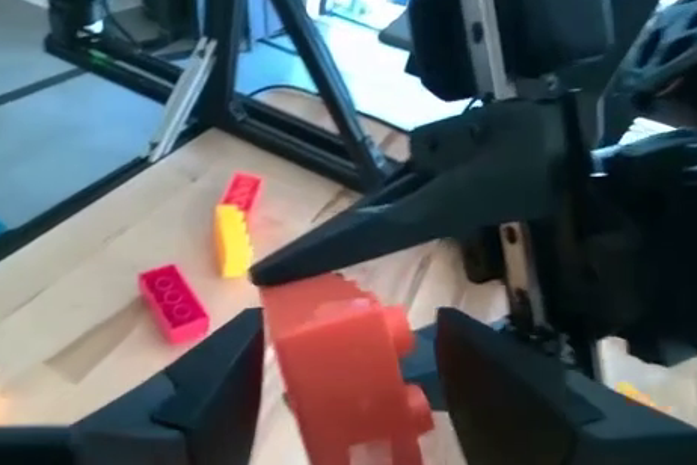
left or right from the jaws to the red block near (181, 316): Left
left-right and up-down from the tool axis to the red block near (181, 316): Left 109 millimeters and down 127 millimeters
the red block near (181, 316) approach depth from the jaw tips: 236 millimeters
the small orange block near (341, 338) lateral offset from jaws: Left 4 millimeters
